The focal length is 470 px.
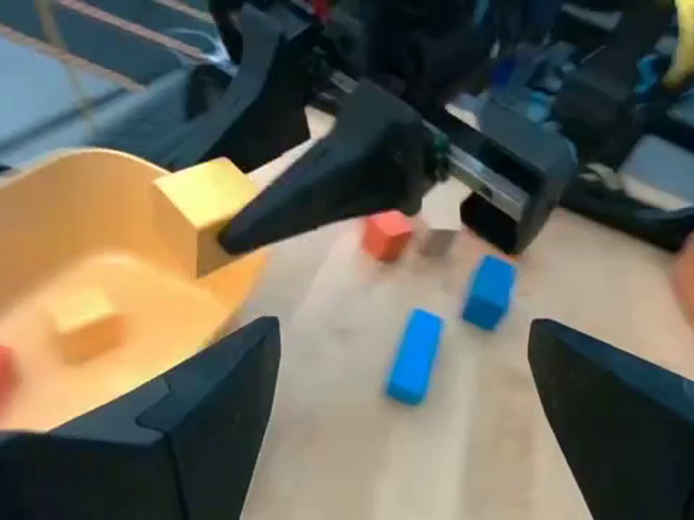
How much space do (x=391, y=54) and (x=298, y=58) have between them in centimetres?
3.7

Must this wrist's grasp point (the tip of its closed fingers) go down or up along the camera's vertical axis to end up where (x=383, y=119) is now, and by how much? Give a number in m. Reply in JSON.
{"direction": "up", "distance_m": 0.068}

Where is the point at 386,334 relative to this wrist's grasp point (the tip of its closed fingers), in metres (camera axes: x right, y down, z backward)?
(0.016, 0.036, -0.245)

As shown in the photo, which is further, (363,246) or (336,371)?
(363,246)

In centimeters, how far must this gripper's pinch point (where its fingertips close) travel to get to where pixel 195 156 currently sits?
11.7

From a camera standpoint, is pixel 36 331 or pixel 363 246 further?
pixel 363 246

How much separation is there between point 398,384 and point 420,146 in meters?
0.189

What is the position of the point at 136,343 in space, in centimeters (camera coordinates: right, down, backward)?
(-13.0, 5.2, -29.4)

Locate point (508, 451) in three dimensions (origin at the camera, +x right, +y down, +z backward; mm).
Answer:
(108, 128, -307)

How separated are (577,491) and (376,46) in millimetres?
296

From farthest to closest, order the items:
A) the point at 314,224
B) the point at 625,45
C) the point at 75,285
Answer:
1. the point at 625,45
2. the point at 75,285
3. the point at 314,224

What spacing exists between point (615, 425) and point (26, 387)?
28.8 centimetres

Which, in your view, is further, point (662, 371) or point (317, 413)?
point (317, 413)

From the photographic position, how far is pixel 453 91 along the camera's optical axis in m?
0.185

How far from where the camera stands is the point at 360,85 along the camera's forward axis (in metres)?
0.163

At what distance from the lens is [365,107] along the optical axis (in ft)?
0.530

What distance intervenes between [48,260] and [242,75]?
0.201 meters

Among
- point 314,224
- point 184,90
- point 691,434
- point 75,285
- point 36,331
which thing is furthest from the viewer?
point 184,90

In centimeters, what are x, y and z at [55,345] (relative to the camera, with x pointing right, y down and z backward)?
(-17.1, 5.1, -27.9)

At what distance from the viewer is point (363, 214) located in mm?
191

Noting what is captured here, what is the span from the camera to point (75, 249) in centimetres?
31.9

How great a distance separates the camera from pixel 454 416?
316mm

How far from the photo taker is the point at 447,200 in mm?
511

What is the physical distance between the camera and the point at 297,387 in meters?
0.303

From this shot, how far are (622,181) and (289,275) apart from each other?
1.750 ft

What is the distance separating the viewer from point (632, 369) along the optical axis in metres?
0.076

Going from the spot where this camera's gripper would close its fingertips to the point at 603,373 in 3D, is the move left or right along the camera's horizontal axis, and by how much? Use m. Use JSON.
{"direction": "right", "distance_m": 0.030}
